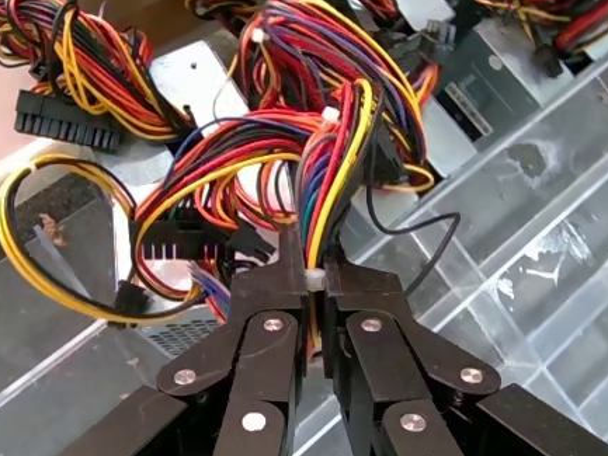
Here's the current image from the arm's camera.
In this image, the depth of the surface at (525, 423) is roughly 93 millimetres.
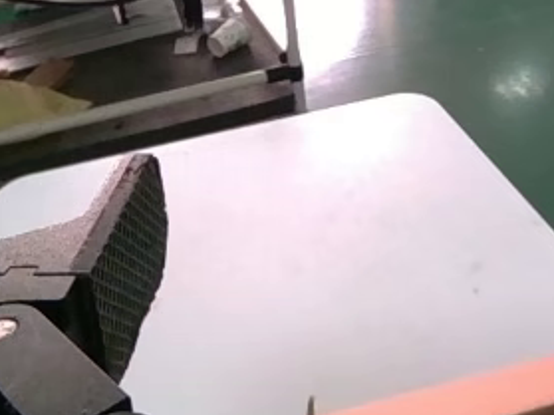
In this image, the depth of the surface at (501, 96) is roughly 2322 millimetres.
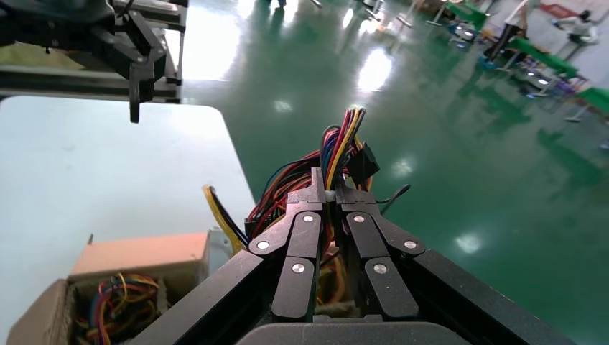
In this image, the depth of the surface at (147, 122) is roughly 888 millimetres.
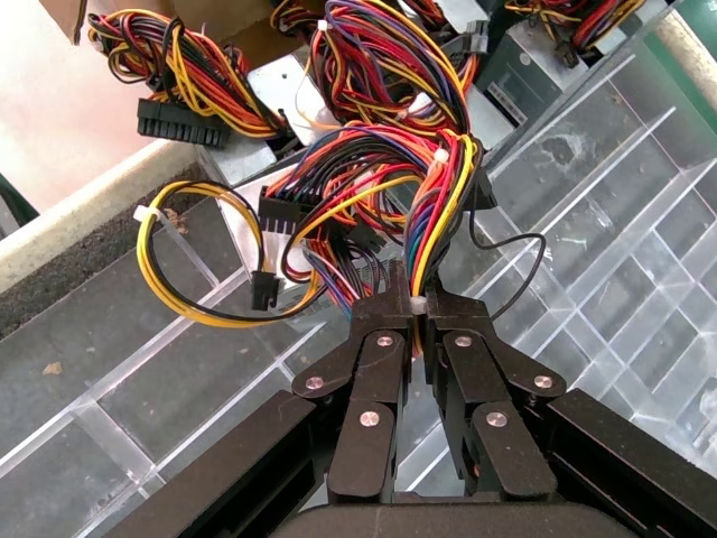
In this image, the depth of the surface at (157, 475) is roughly 411 millimetres.
